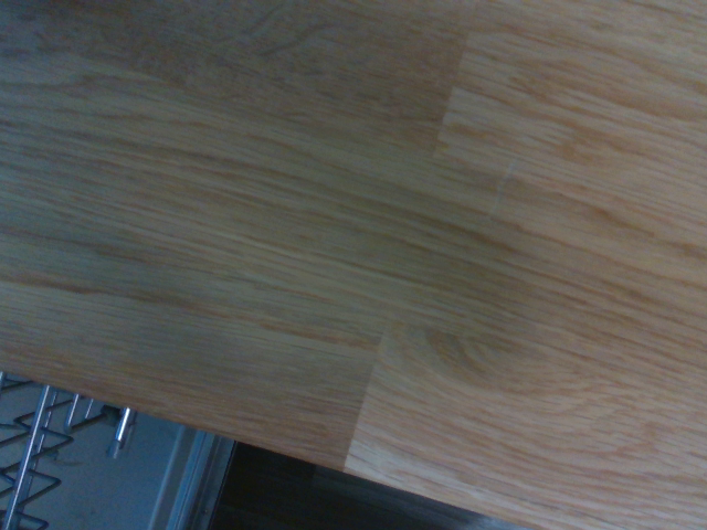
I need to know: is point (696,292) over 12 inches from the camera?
no
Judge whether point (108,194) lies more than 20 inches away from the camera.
no
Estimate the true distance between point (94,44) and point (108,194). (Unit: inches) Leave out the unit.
2.0
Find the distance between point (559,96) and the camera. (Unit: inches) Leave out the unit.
9.0
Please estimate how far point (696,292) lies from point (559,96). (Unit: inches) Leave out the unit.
3.2
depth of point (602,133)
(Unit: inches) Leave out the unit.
9.0
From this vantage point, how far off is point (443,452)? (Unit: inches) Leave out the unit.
9.2
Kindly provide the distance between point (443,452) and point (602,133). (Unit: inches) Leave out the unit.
4.8
